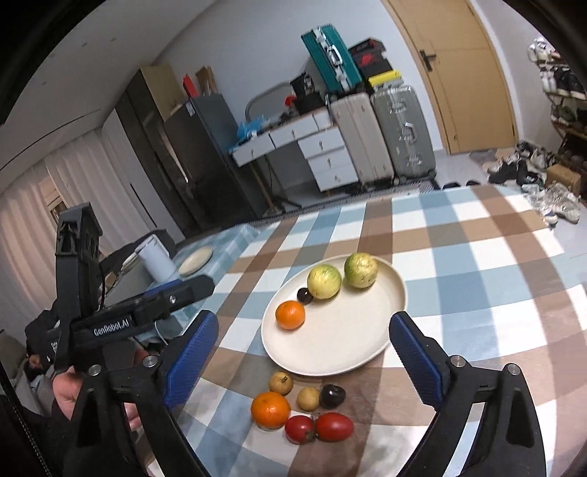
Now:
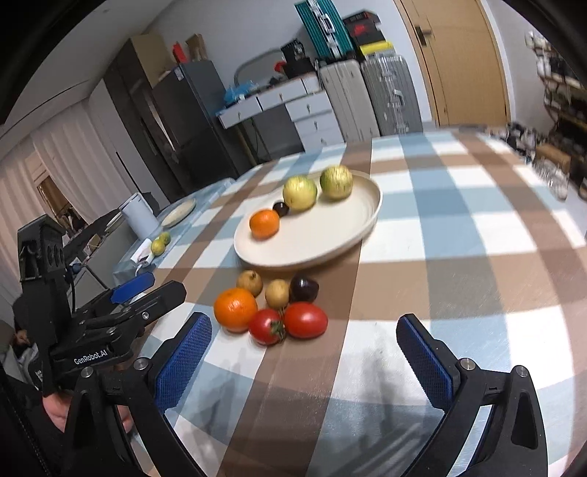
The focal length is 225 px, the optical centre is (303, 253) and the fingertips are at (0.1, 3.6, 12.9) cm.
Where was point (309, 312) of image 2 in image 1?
[338, 420]
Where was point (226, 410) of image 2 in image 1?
out of view
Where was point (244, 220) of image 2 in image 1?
[269, 308]
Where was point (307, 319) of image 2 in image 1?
[336, 426]
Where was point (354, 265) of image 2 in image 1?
[377, 369]
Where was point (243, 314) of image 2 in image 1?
[279, 418]
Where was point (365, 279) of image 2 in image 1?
[387, 386]
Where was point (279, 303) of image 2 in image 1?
[310, 408]
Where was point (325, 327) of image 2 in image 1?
[351, 431]
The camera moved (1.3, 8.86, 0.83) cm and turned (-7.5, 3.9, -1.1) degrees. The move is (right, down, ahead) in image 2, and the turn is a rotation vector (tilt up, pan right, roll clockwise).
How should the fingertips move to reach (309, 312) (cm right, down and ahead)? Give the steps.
Same point in image 1: (338, 420)
Lens distortion: too large to triangulate
Depth ≈ 17.5 cm
Right of the camera = (x − centre x) × depth ÷ focal length = (309 − 303) × 17.5 ÷ 225 = 0.5 cm
Down from the camera = (y − centre y) × depth ÷ focal length = (312 − 253) × 17.5 ÷ 225 = 4.6 cm
Offset = (right, down, depth) − fingertips = (0.5, 4.6, 17.5) − (0.1, 3.6, 12.9) = (0.4, 1.0, 4.6) cm
Between the fingers? no
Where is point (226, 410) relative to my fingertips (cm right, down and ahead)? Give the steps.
Same point in image 1: out of view, so can't triangulate
Depth ≈ 15.1 cm
Right of the camera ≈ -6.7 cm
Down from the camera ≈ 13.6 cm
Offset = (right, down, depth) − fingertips = (-6.7, 13.6, 15.1) − (0.1, 3.6, 12.9) = (-6.8, 10.0, 2.2) cm
Between the fingers? no
